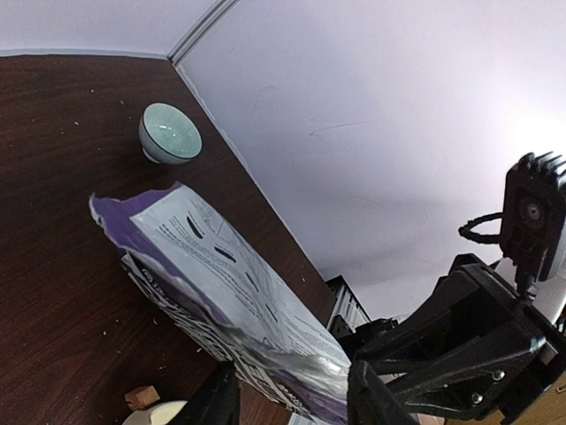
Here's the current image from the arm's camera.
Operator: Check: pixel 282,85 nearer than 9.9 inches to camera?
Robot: no
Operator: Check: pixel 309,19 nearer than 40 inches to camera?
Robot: yes
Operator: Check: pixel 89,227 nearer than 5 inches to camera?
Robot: no
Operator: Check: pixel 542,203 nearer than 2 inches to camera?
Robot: no
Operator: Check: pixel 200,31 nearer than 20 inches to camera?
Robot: no
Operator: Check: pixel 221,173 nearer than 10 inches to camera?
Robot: no
